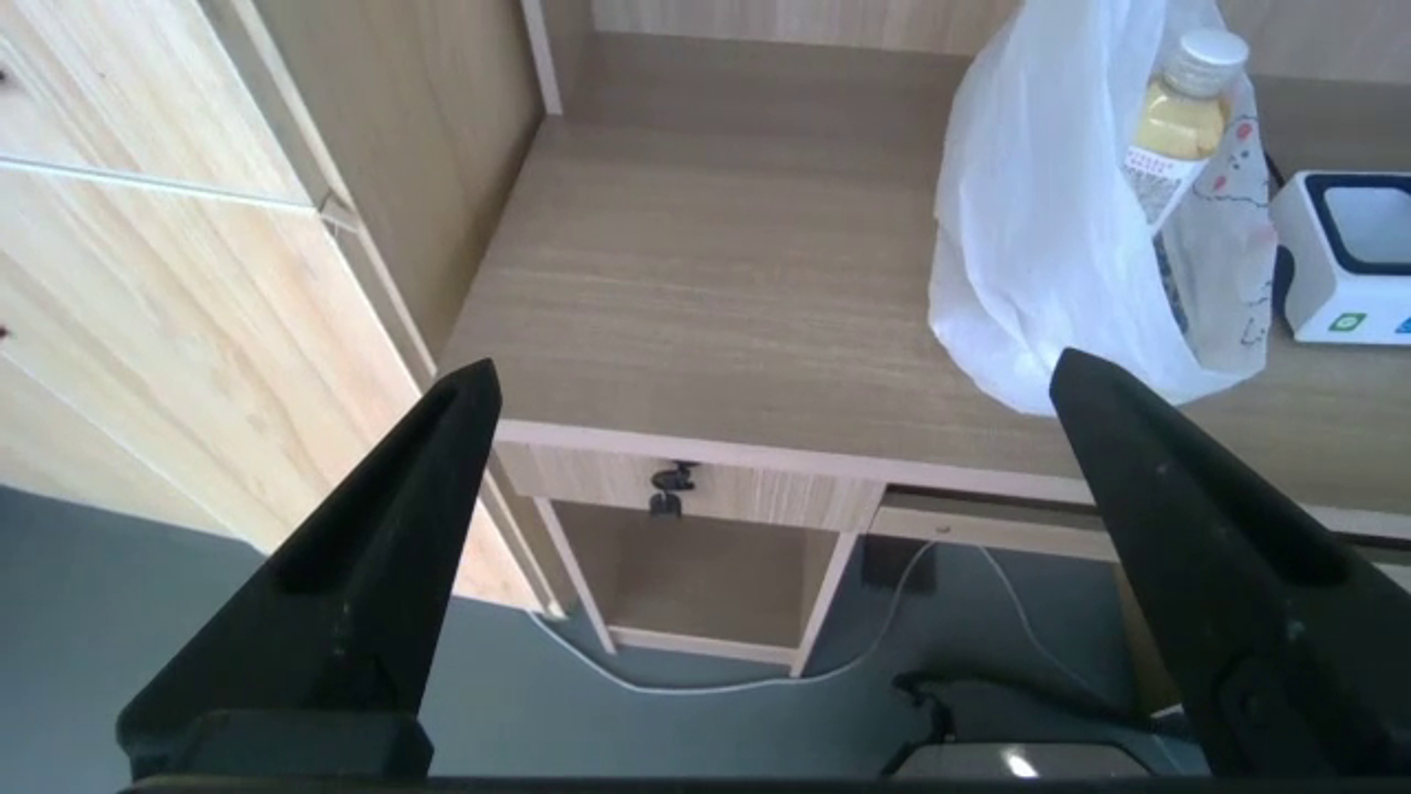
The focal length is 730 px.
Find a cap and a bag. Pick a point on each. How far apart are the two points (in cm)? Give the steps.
Cap: at (1207, 58), depth ≈ 39.3 cm
Bag: at (1046, 272), depth ≈ 40.9 cm
Difference in the image plane ≈ 14.1 cm
Depth difference = 40.9 - 39.3 = 1.6 cm
Total distance = sqrt(difference in the image plane^2 + depth difference^2) = sqrt(14.1^2 + 1.6^2) = 14.2 cm
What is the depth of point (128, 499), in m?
1.07
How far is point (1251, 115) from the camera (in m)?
0.51
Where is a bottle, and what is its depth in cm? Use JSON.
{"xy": [1173, 146], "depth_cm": 42.3}
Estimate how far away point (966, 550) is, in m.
1.15
